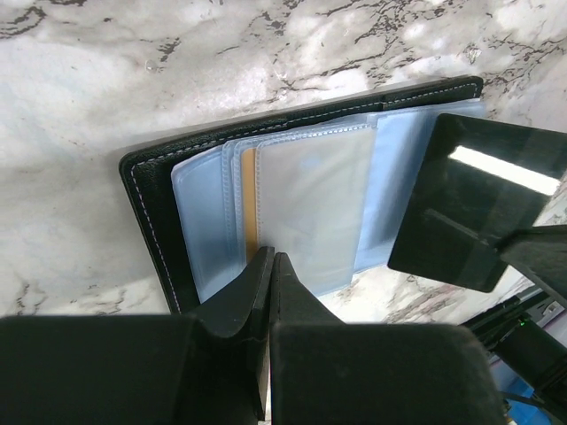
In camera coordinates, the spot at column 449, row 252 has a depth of 7 inches.
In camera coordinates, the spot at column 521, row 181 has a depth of 6 inches.
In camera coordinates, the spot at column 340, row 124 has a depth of 5 inches.
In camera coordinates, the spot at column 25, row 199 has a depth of 4 inches.
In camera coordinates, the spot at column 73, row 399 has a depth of 1 inch.
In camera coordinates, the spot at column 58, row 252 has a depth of 5 inches.
